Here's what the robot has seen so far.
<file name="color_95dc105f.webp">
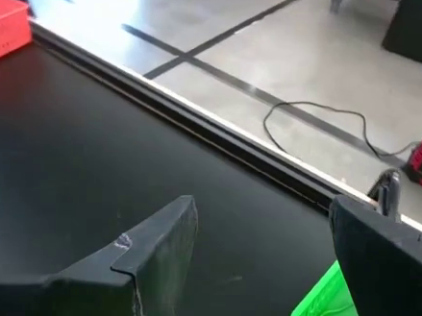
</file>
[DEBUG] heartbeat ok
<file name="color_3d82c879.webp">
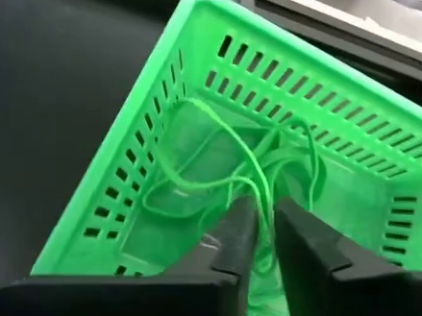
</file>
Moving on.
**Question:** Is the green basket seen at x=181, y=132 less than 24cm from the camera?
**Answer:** Yes.

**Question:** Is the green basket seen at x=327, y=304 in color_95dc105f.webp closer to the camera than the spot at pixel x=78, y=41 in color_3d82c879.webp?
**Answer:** No.

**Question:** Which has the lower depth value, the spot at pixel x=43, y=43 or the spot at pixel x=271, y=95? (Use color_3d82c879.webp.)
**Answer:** The spot at pixel x=271, y=95.

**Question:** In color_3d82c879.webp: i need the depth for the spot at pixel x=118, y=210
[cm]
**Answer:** 13.3cm.

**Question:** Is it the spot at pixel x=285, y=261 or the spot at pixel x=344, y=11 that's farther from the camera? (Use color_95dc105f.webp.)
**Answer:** The spot at pixel x=344, y=11.

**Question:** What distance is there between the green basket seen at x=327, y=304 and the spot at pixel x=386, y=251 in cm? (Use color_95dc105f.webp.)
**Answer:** 21.5cm.

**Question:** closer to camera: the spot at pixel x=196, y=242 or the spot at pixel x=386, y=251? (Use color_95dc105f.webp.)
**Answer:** The spot at pixel x=386, y=251.

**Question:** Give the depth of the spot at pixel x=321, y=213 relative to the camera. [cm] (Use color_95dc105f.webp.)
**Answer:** 33.2cm.

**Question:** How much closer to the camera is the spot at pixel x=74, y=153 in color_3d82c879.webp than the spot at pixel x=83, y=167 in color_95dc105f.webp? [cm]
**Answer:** 19.8cm.

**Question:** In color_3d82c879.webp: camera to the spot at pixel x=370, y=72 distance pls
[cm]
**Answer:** 18.8cm.

